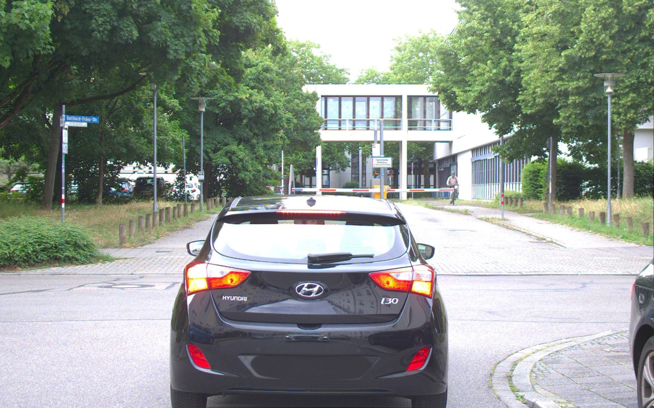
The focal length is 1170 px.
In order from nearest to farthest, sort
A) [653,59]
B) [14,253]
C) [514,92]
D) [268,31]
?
[14,253] < [268,31] < [653,59] < [514,92]

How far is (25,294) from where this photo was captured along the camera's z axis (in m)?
16.7

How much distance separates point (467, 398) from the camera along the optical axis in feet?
28.1

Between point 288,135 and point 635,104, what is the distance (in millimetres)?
22656

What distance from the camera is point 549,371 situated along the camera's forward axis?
395 inches

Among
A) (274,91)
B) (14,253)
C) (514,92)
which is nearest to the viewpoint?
(14,253)

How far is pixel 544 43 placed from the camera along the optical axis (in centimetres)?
4090

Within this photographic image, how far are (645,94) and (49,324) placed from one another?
1184 inches

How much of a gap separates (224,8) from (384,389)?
1033 inches

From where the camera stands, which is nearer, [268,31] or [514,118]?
[268,31]

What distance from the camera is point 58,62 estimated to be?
30363 millimetres

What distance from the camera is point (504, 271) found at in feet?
70.6

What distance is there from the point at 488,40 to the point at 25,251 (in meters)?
27.4

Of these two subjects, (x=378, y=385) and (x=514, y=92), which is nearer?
(x=378, y=385)

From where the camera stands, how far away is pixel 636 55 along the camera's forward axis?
3942cm

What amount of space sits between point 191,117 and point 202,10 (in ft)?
86.9

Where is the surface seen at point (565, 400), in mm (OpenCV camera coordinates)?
(1759, 1455, 8515)

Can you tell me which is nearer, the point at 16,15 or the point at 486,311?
the point at 486,311

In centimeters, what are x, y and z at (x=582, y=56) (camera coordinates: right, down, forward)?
(879, -485, 3986)

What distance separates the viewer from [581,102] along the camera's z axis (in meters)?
39.8

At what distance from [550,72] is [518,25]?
5.68m

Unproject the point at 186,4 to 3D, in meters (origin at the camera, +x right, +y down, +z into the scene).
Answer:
(-3.32, -4.65, 27.91)

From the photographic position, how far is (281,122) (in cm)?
5638
